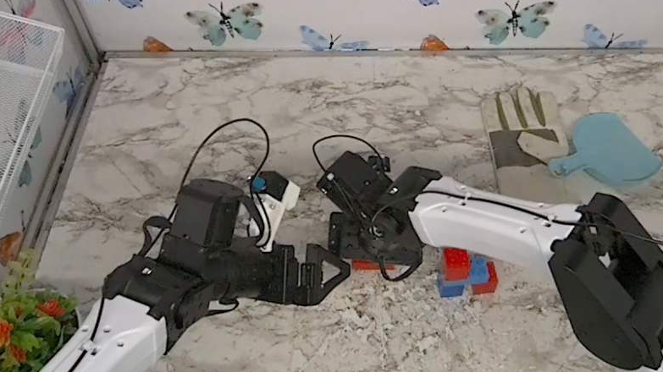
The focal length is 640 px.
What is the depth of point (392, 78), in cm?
119.9
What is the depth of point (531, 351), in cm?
87.6
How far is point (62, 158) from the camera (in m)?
1.141
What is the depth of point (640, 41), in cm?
126.2
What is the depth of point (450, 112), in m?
1.145
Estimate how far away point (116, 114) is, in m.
1.153
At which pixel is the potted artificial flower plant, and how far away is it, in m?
(3, 338), 0.691 m
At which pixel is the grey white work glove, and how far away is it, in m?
(536, 117), 1.123 m
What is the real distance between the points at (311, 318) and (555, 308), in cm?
35.1
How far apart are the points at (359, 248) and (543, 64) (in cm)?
58.0
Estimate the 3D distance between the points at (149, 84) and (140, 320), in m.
0.717
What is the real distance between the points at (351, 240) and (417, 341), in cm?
17.6
